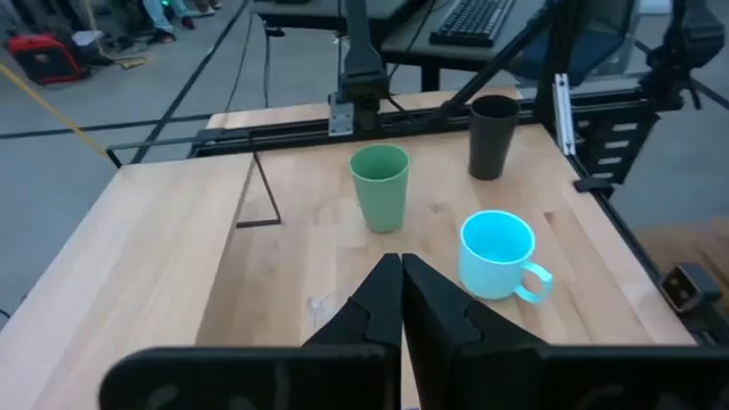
Rotating the picture 90 degrees counterclockwise, which would sit farther right, the mug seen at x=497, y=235 or the green cup?
Answer:
the mug
If someone named the wrong side of the green cup for the mug from the camera's view, which side would a correction say: left or right?
Answer:
right
If this image were projected onto a thin translucent screen, which side of the mug would the green cup seem to be on, right or left, to someone standing behind the screen?
Answer:
right
If y counts upward from the bottom of the image, does max(y of the green cup, y of the mug) equal the y of the green cup?
Answer:
yes
